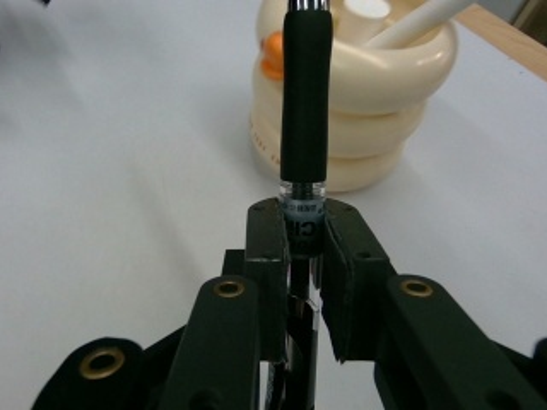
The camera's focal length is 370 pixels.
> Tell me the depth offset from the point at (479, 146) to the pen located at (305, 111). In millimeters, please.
-191
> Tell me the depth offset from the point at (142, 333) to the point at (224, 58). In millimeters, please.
124
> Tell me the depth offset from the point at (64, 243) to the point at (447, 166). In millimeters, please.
64
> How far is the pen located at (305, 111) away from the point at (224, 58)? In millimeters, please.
242
